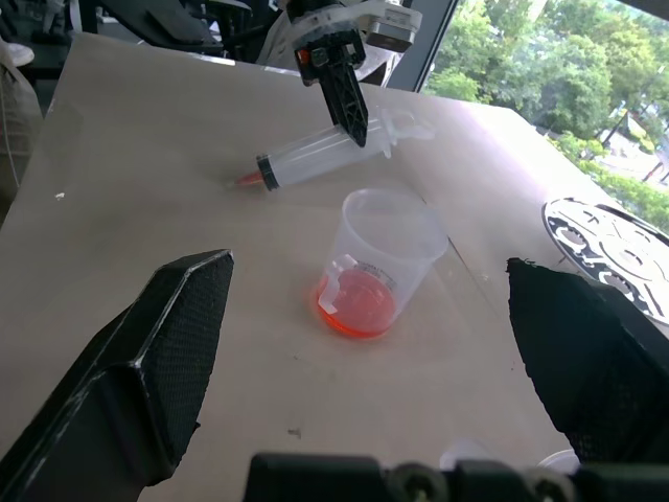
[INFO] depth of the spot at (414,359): 301 millimeters
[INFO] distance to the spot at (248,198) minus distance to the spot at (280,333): 95 millimeters
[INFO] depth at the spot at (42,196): 316 millimeters
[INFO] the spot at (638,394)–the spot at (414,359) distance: 245 millimeters
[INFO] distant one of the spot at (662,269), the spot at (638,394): the spot at (662,269)
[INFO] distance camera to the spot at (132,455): 64 millimeters
